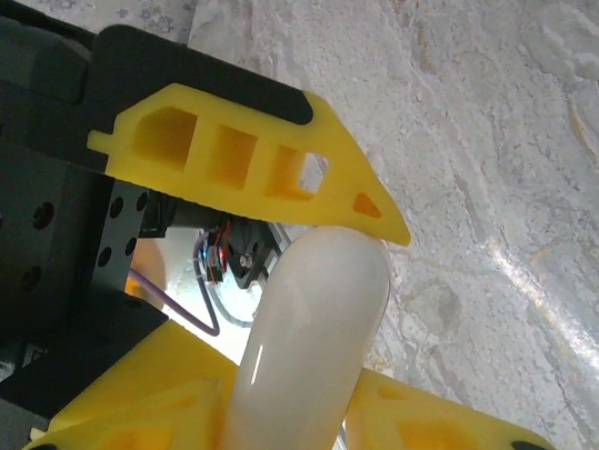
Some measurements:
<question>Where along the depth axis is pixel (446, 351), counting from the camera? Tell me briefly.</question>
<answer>The depth of pixel (446, 351) is 9.0 in.</answer>
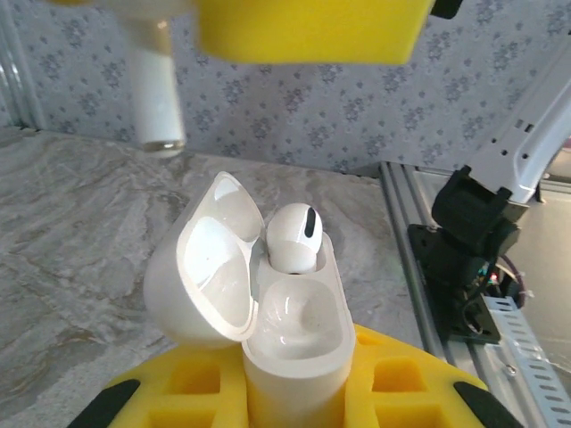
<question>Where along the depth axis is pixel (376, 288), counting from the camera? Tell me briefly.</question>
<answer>The depth of pixel (376, 288) is 17.2 in.</answer>
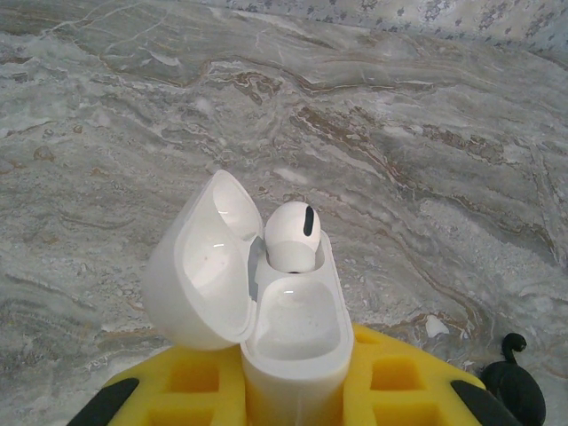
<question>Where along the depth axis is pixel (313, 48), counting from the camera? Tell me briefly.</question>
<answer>The depth of pixel (313, 48) is 17.1 in.</answer>
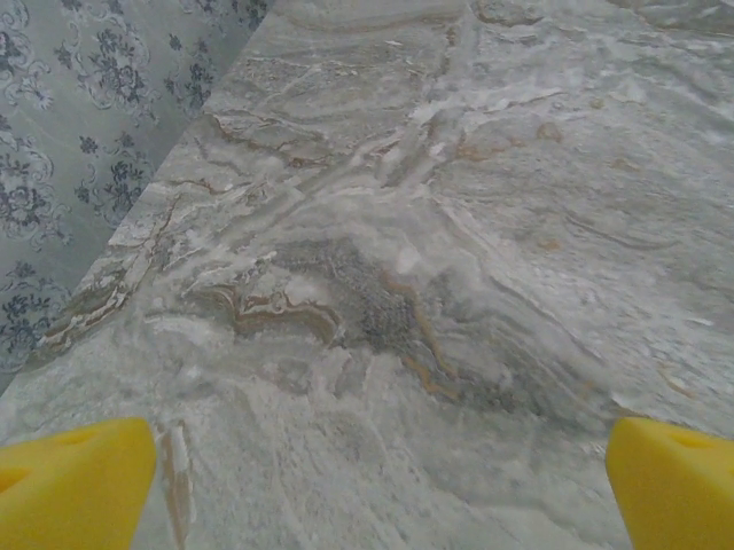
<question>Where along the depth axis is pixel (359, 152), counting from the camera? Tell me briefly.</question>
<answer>The depth of pixel (359, 152) is 10.5 in.</answer>
